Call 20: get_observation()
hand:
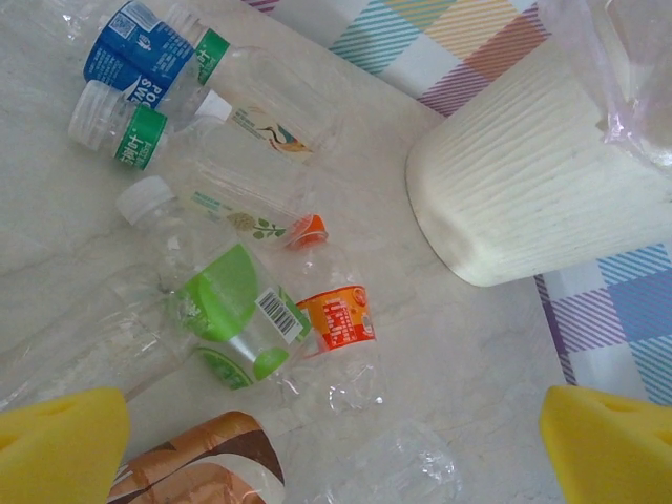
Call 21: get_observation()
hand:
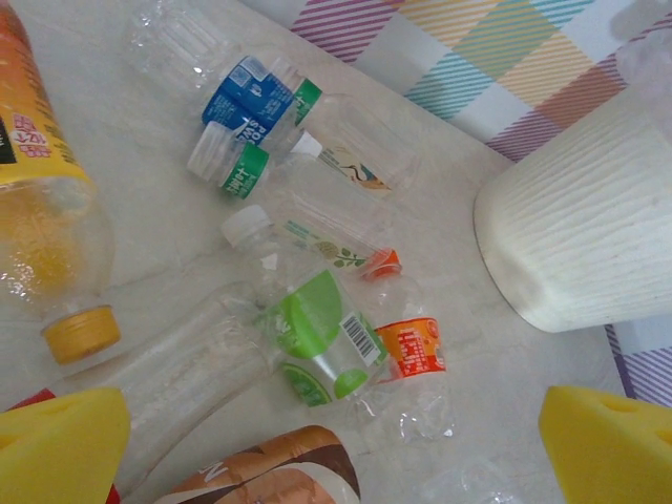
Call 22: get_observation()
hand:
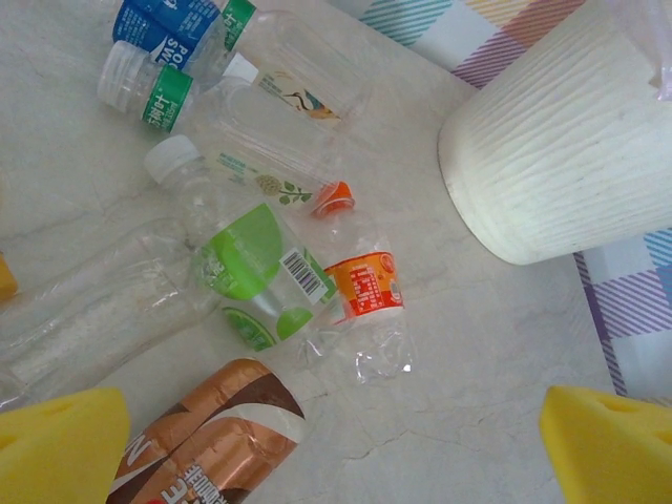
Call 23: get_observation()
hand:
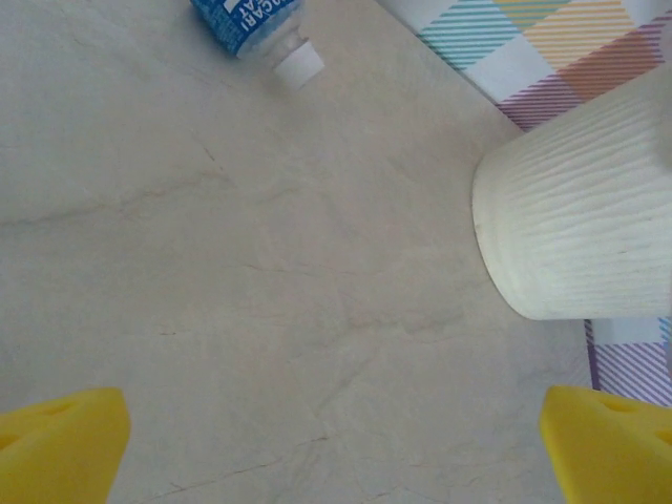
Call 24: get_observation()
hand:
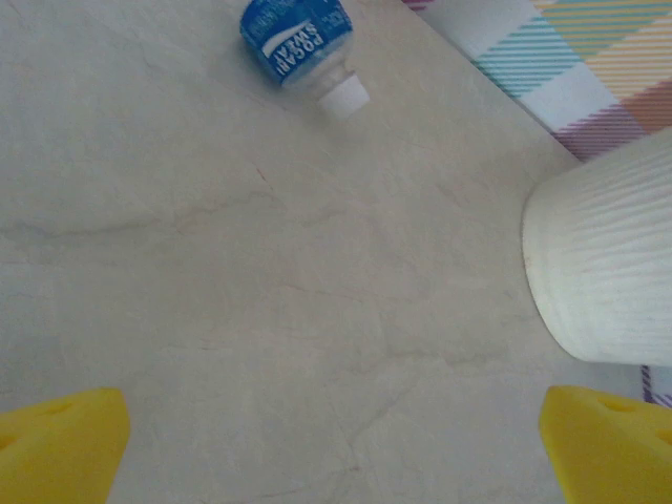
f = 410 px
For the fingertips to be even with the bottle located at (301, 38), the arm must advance 20.3 centimeters.
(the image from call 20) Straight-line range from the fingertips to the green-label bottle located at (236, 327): 15.5 centimeters.
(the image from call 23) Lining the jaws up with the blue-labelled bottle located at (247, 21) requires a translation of 5.0 centimeters left and 9.0 centimeters up.
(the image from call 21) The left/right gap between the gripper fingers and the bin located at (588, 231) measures 25.3 centimeters right.
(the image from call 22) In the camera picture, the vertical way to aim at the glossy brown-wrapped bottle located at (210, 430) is down.
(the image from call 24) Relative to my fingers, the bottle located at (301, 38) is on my left.
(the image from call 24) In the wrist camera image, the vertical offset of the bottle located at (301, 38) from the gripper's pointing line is 8.0 centimeters up.
